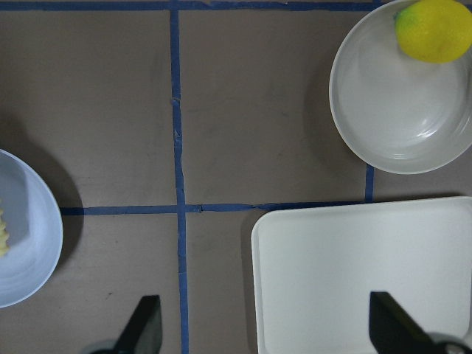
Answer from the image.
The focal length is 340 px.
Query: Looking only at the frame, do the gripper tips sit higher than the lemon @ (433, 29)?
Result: No.
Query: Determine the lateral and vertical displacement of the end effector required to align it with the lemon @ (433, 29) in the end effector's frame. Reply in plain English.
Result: For the TCP to aim directly at the lemon @ (433, 29), the required in-plane correction is 19 cm right and 19 cm up.
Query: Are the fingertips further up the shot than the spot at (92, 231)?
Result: No.
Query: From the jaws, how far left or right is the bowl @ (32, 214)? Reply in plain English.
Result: The sideways correction needed to align the end effector with the bowl @ (32, 214) is 26 cm left.
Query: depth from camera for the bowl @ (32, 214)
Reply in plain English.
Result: The bowl @ (32, 214) lies at roughly 42 cm from the camera.
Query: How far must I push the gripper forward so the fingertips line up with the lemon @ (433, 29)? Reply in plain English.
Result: Moving straight along its axis, the tool tip reaches the level of the lemon @ (433, 29) after 22 cm.
